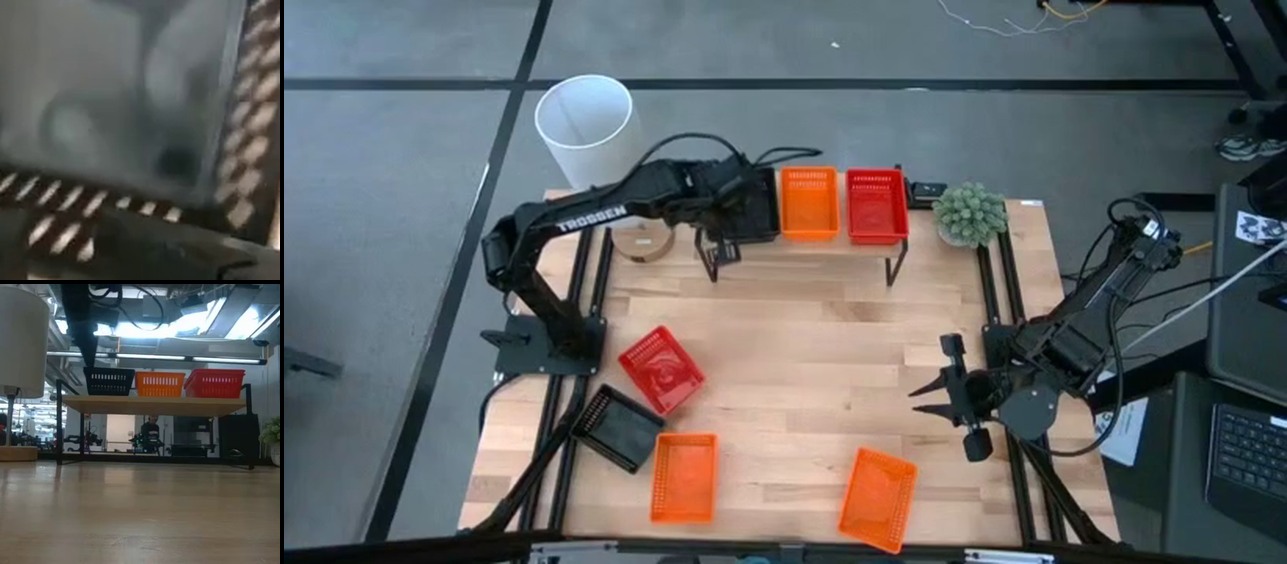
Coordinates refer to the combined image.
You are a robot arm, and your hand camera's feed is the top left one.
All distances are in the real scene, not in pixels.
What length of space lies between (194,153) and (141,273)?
0.737ft

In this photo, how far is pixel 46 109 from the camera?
1.057ft

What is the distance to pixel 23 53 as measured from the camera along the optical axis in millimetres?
326

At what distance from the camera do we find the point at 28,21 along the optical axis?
32.6 centimetres

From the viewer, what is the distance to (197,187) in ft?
0.996

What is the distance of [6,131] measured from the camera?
32.8 cm

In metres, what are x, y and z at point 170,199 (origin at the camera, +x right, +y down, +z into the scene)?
(0.015, 0.032, 0.307)

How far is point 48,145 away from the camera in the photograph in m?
0.322

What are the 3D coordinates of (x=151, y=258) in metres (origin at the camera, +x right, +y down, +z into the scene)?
(0.001, 0.017, 0.079)

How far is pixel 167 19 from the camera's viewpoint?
308 millimetres

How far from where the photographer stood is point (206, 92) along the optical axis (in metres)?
0.304
